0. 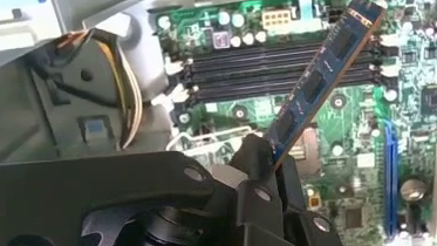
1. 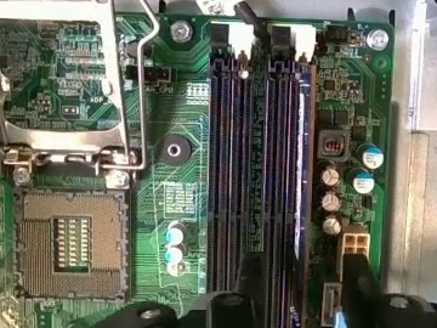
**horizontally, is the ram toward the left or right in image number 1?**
Right

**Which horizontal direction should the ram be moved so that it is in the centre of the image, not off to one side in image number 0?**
Left

